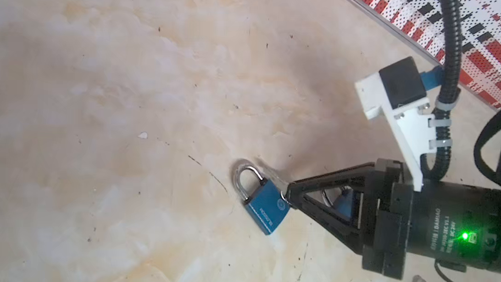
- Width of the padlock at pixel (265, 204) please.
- Maybe 3.6 cm.
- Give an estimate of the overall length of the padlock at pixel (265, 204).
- around 6.3 cm
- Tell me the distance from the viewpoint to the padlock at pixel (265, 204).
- 28.5 cm from the camera.
